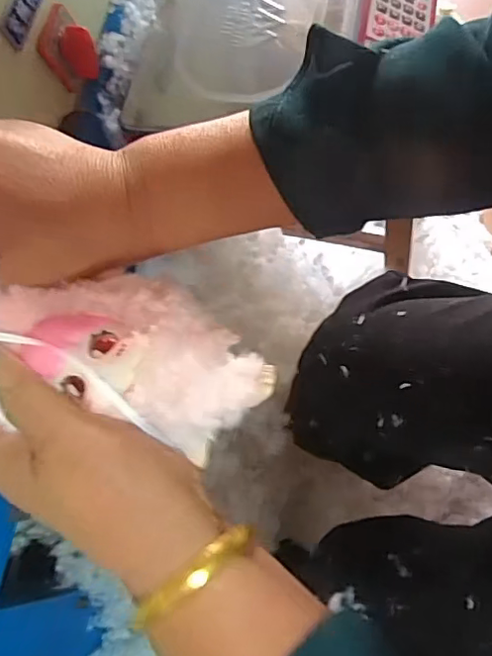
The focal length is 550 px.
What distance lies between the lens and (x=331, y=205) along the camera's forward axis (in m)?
0.278

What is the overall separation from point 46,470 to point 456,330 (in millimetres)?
298

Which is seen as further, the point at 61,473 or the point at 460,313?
the point at 460,313

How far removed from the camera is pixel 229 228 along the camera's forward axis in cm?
27.7

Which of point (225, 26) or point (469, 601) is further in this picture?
point (225, 26)

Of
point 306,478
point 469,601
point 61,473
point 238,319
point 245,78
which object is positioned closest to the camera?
point 61,473

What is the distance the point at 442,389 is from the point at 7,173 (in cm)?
31.4

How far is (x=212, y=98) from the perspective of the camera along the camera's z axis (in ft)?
1.805

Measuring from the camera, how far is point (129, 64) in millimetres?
587

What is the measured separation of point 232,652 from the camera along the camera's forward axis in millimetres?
234

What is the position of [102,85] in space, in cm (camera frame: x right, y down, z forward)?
(-14.0, -25.1, 57.8)

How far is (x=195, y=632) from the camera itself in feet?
0.776

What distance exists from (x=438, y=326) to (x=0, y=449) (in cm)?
30.1

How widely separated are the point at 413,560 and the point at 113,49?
558mm

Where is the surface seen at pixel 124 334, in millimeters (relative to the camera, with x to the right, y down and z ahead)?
(-51, 1, 263)

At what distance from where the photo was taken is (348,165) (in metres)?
0.260

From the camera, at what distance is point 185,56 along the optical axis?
0.581m

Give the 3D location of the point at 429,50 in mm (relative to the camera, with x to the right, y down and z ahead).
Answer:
(89, -135, 245)

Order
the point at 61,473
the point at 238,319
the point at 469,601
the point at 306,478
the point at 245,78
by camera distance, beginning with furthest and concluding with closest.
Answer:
the point at 306,478 → the point at 238,319 → the point at 245,78 → the point at 469,601 → the point at 61,473

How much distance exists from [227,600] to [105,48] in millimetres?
541

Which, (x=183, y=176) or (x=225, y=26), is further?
(x=225, y=26)

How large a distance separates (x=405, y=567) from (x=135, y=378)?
0.279m

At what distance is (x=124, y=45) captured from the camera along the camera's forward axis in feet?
1.922
